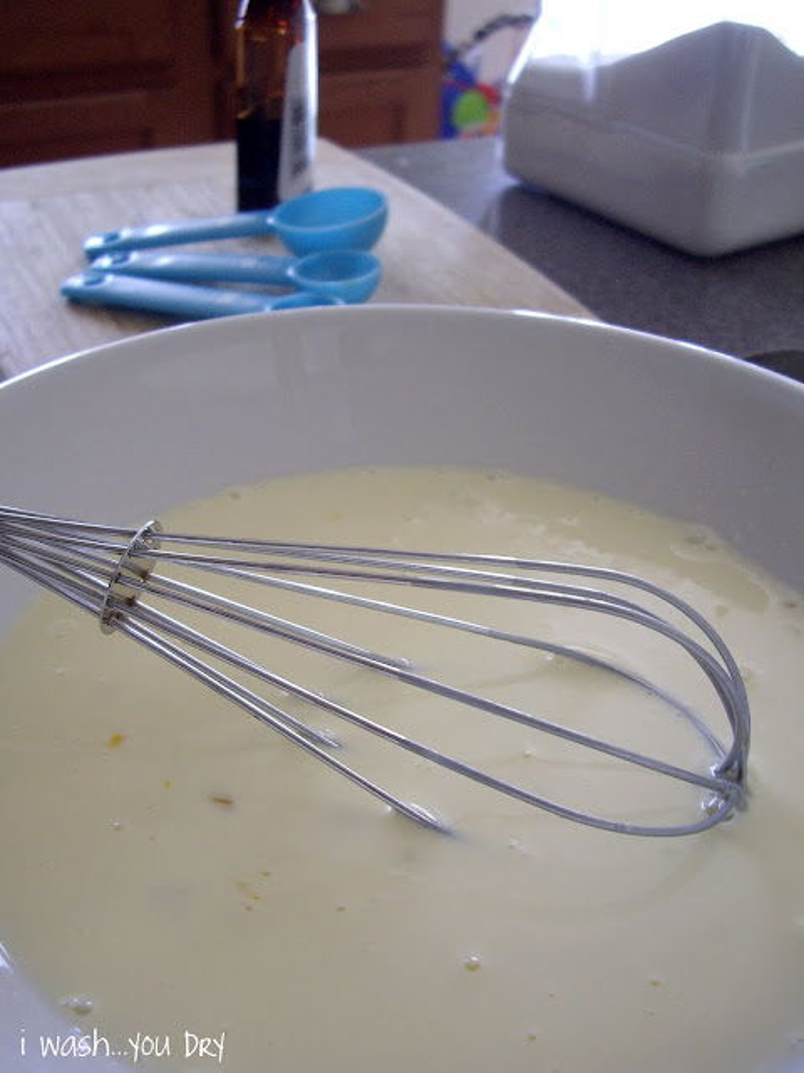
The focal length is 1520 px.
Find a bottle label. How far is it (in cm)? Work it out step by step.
Pixel: (298, 123)
Edge pixels: (293, 196), (304, 41)
Size in pixels = sqrt((304 - 293)^2 + (196 - 41)^2) = 155 px
Physical size: about 6.6 cm
Depth = focal length * physical size / size in pixels = 1520 * 6.6 / 155 = 64.7 cm
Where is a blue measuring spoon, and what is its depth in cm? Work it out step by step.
Pixel: (282, 220)
Edge pixels: (84, 243), (386, 213)
Size in pixels = sqrt((386 - 84)^2 + (243 - 213)^2) = 303 px
Physical size: about 12.4 cm
Depth = focal length * physical size / size in pixels = 1520 * 12.4 / 303 = 62.2 cm
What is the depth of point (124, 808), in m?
0.431
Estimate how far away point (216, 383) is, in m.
0.505
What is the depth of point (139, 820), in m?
0.429
